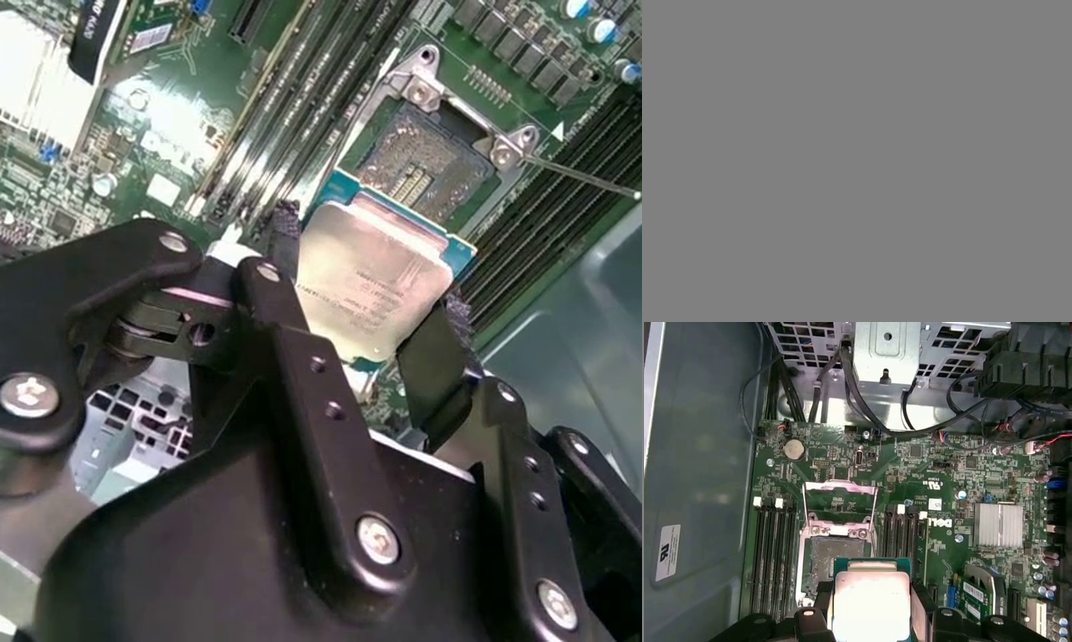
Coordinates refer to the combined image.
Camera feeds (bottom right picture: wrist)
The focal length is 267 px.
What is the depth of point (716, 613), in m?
0.22
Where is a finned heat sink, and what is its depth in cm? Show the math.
Pixel: (999, 522)
Endpoints: (974, 524), (1022, 526)
Apparent span = √((1022 - 974)² + (526 - 524)²) = 48 px
True span ≈ 4.6 cm
Distance = focal length × true span / apparent span = 267 × 4.6 / 48 = 25.6 cm
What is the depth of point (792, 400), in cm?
28.1
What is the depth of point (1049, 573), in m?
0.26
